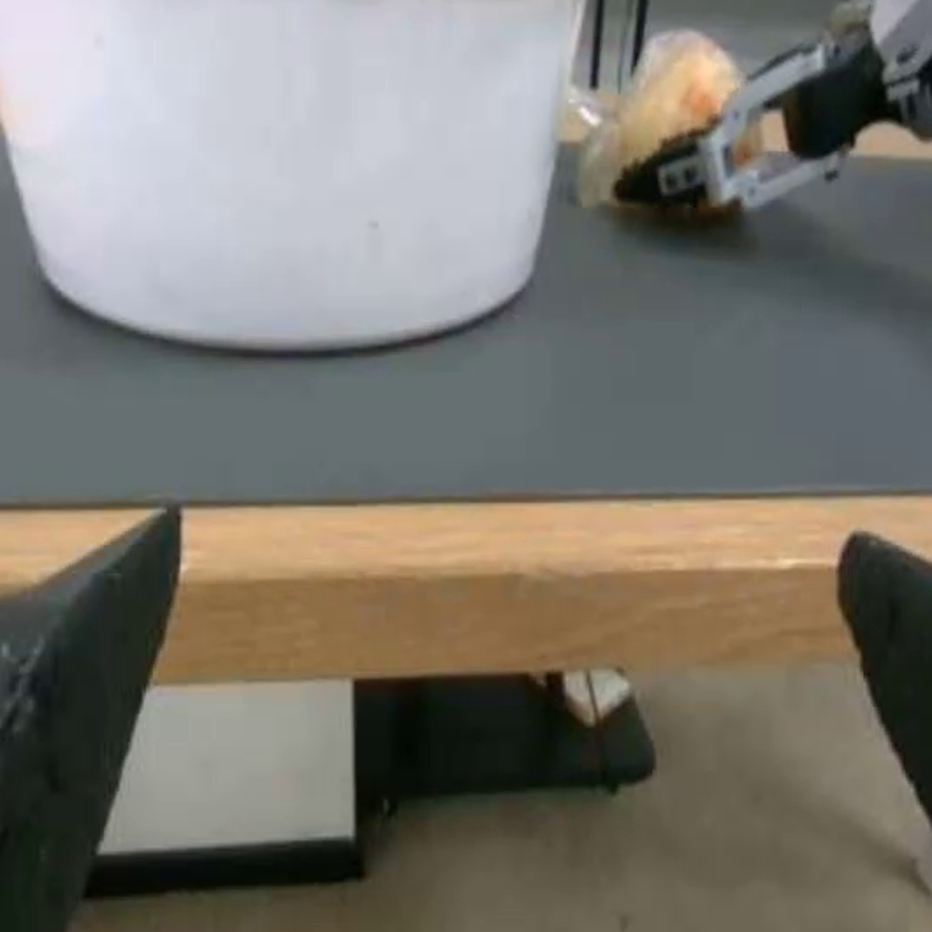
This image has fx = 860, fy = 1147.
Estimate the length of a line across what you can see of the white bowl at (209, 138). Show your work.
True size ≈ 18.1 cm
Opposite edges: (7, 138), (556, 138)
Size in pixels = 556 - 7 = 549 px
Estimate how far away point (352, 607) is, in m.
0.21
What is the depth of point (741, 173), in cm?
39.8
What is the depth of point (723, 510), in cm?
23.2
